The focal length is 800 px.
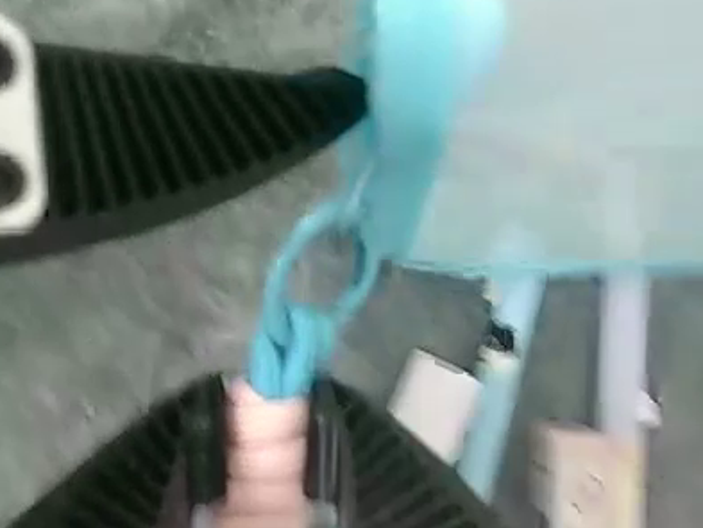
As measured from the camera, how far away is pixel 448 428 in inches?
8.63

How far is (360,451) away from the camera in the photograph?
4.39 inches

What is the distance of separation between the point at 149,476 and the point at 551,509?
14.7 cm

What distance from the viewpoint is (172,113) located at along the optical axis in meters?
0.092

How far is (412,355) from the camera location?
221 millimetres

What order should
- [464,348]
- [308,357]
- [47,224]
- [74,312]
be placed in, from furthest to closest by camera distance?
[464,348] > [74,312] > [308,357] > [47,224]

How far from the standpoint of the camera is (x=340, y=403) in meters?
0.125

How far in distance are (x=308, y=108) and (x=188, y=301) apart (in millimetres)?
111

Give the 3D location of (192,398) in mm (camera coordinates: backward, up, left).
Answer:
(-122, -20, 24)

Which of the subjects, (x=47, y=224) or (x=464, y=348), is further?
(x=464, y=348)

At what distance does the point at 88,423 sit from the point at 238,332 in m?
0.045

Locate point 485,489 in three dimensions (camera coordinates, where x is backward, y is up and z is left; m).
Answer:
(-0.222, -0.061, -0.036)

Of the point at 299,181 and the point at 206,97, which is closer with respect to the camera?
the point at 206,97

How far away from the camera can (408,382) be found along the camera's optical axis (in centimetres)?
21.8

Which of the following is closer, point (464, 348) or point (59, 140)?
point (59, 140)

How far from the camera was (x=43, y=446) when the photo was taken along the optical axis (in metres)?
0.202

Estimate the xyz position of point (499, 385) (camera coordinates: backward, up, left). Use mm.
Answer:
(-221, -33, -40)

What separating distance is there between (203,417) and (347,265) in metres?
0.103

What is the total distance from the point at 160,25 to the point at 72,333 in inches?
3.20

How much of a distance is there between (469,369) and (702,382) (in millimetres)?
71

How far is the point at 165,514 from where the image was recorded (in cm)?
10.0

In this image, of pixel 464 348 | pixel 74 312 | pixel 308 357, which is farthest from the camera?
pixel 464 348

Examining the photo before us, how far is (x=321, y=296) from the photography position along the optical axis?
0.214 m
